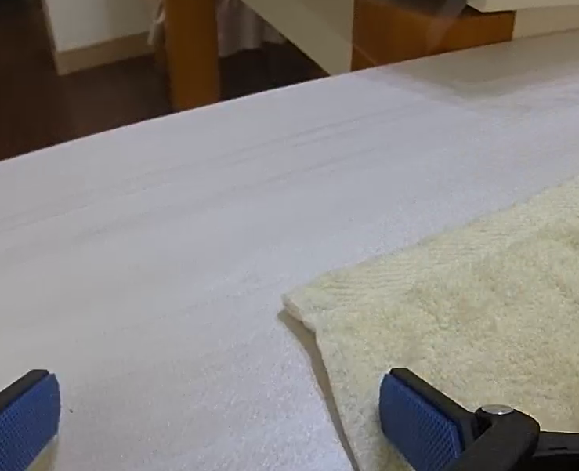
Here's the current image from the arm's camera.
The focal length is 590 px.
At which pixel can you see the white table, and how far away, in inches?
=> <59, 252>, 8.3 in
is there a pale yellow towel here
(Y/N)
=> Y
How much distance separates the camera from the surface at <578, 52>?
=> 13.9 in
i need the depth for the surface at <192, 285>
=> 7.9 in
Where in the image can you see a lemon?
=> can't see any lemon
